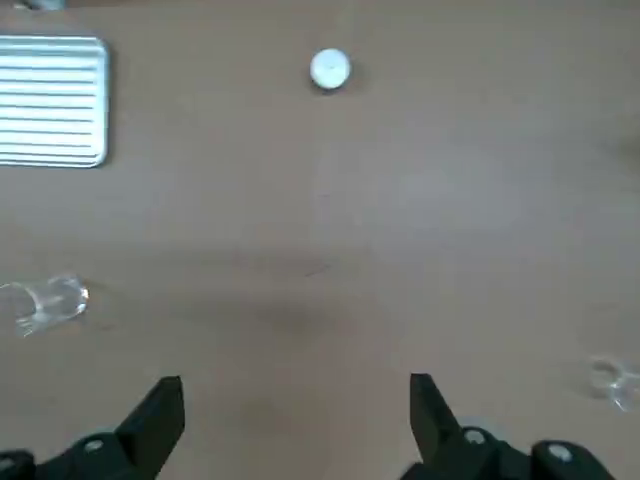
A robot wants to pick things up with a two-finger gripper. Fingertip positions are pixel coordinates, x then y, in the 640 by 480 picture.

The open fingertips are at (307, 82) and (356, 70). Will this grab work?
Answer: Yes

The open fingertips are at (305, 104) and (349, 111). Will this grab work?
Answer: No

